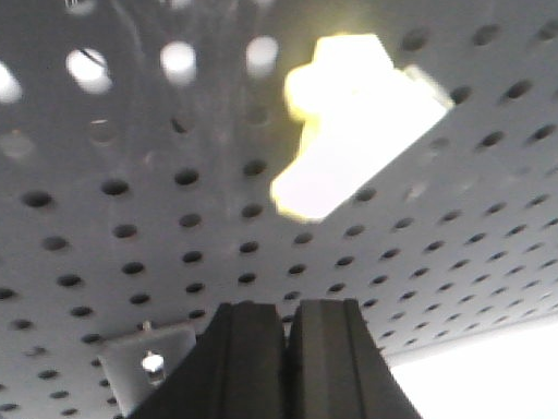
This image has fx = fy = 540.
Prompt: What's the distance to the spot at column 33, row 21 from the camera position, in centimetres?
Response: 10.4 cm

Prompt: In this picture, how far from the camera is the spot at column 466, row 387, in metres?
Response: 0.306 m

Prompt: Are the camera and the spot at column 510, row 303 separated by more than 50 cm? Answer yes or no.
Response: No

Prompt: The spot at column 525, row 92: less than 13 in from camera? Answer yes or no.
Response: Yes

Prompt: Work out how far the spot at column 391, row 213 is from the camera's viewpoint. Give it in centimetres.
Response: 17.8 cm

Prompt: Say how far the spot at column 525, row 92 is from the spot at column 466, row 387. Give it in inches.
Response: 8.1 in

